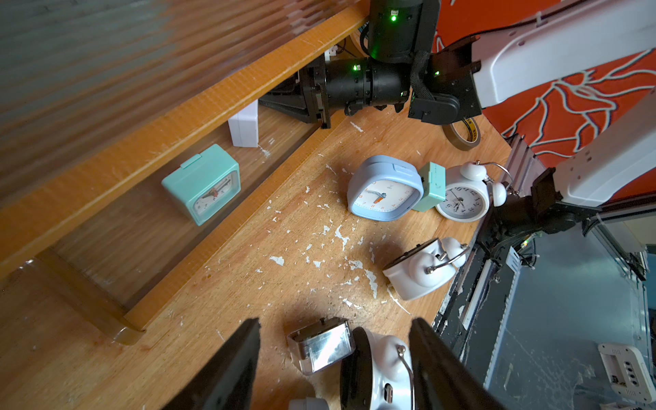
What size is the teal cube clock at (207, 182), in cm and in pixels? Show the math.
Physical size ≈ 5.8 cm
Endpoints: (188, 159), (225, 204)
Size in pixels = √((225 - 188)² + (204 - 159)²) = 58 px
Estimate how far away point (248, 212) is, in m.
0.27
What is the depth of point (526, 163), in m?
0.62
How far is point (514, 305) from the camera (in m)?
0.43
